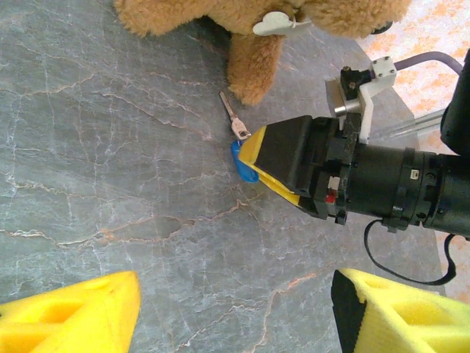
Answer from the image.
Which edge of the photo, left or right, is the brown teddy bear at (349, 18) nearer to?
A. left B. right
Answer:
B.
Would pushing the blue-headed key at (248, 176) toward the brown teddy bear at (349, 18) send it rightward in this image?
A. no B. yes
Answer:
B.
Does a band rising from the image's bottom edge touch the blue-headed key at (248, 176) before it touches the brown teddy bear at (349, 18)?
A. yes B. no
Answer:
A.
Scanning the photo from top to bottom, do you reach the blue-headed key at (248, 176) after the brown teddy bear at (349, 18)?
A. no B. yes
Answer:
B.
